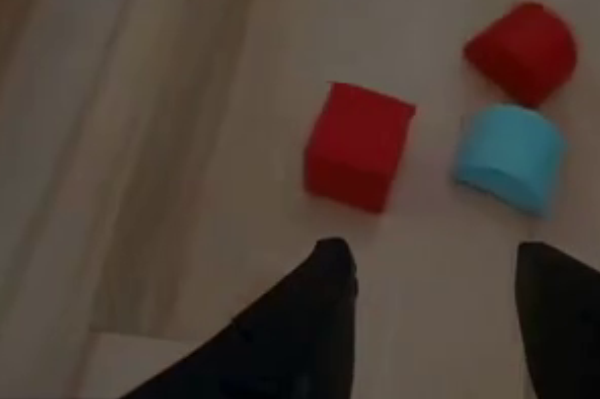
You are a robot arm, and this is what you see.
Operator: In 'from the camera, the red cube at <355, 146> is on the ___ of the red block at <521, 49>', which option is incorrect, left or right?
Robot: right
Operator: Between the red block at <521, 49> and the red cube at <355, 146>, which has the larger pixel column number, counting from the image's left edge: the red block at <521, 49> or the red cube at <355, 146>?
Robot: the red block
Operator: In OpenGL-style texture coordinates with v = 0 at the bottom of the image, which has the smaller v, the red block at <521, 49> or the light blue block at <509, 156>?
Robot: the light blue block
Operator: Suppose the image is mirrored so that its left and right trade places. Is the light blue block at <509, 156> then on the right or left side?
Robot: left
